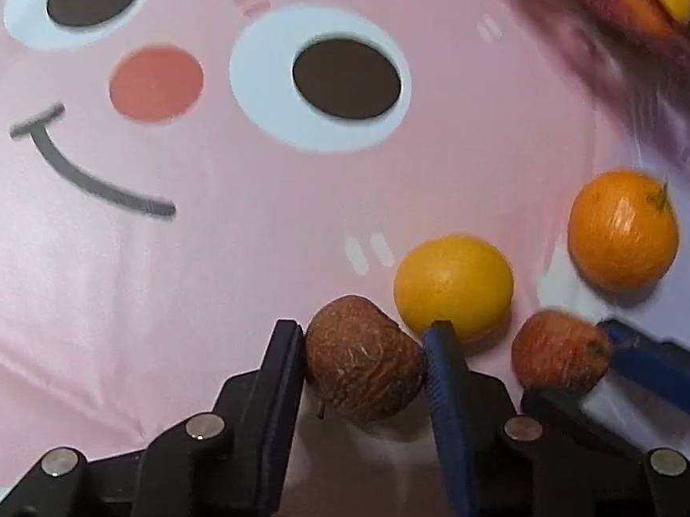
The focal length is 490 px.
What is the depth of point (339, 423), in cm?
13.3
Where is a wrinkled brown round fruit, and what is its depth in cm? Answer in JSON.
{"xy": [365, 368], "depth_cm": 10.9}
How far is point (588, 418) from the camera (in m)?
0.116
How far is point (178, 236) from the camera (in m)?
0.141
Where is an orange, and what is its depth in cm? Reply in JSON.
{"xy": [625, 235], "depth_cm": 14.5}
